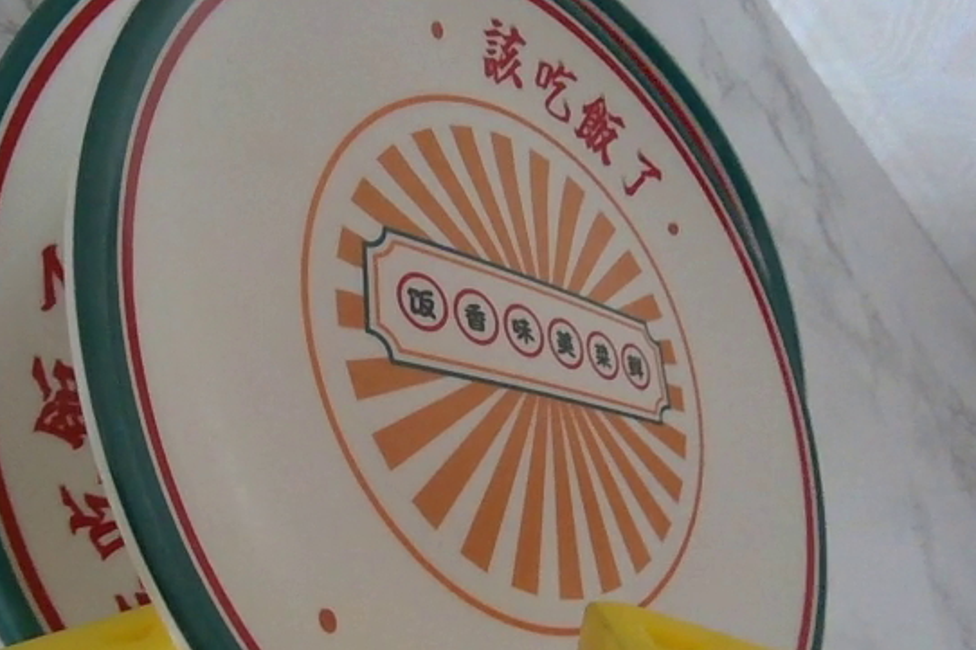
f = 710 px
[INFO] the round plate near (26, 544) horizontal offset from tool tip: 5.2cm to the left
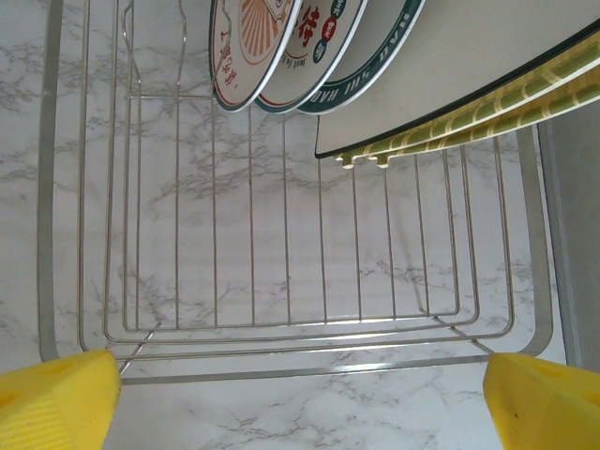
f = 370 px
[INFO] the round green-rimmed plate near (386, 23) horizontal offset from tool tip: 5.4cm to the right
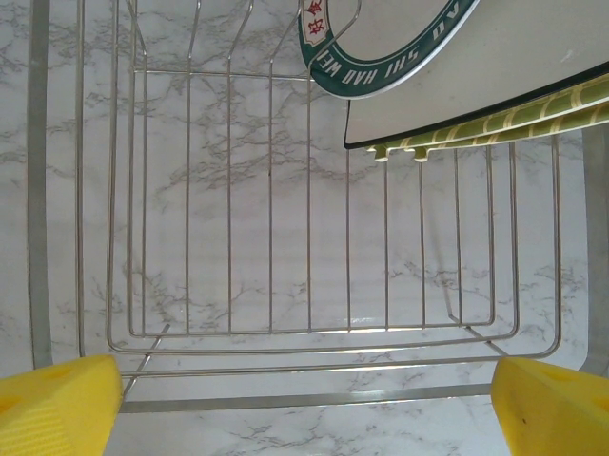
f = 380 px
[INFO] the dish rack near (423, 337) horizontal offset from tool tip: 9.9cm to the right
